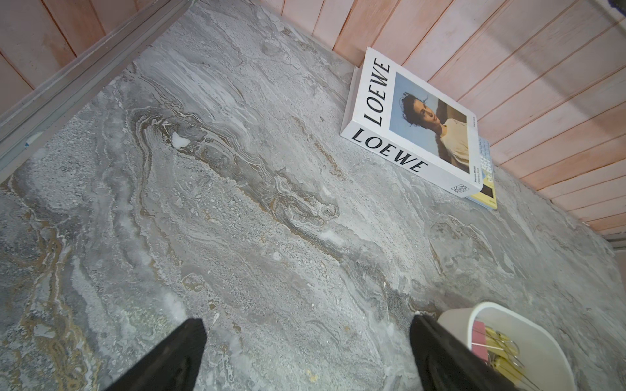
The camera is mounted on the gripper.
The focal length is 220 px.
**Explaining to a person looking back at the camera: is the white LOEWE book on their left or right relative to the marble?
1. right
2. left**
2. left

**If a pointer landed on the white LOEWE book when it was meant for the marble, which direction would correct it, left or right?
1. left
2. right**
1. left

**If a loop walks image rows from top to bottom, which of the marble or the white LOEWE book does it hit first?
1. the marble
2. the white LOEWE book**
2. the white LOEWE book

